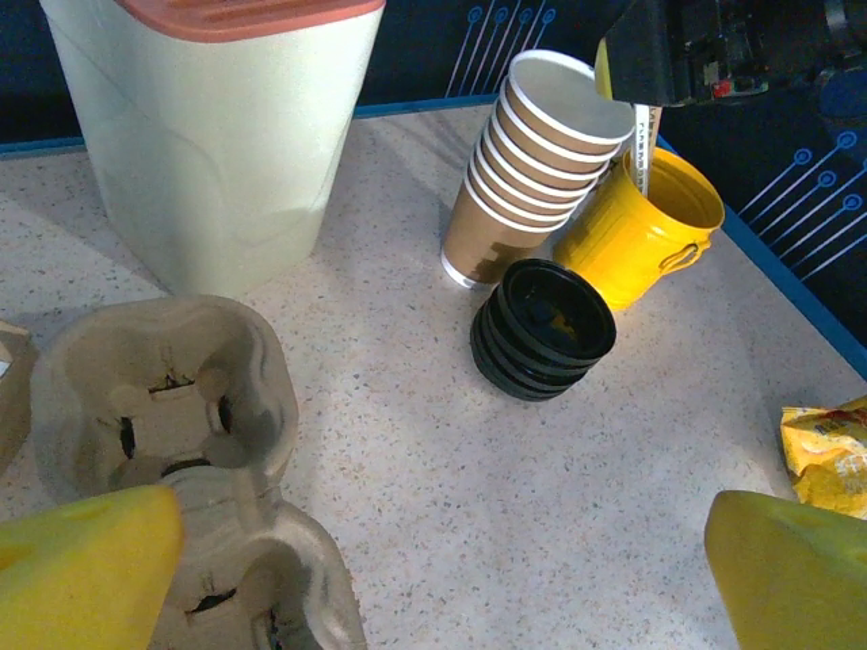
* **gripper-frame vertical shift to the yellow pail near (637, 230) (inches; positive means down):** 1.9
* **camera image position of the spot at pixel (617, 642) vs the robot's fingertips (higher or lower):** lower
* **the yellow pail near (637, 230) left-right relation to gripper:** right
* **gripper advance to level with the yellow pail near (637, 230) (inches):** 13.2
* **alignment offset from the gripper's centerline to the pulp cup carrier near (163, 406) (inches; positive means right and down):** -5.7, 3.5
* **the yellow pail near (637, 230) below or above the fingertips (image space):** above
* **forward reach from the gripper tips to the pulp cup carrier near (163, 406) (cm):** 15.2
